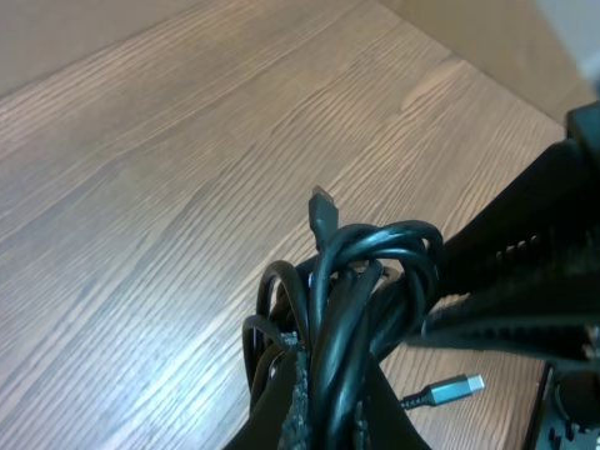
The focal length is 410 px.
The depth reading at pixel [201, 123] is 57 centimetres.
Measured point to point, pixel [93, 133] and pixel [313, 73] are 35 centimetres apart.
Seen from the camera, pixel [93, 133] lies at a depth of 53 centimetres.
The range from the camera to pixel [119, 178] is 50 centimetres.
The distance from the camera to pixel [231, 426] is 39 centimetres.
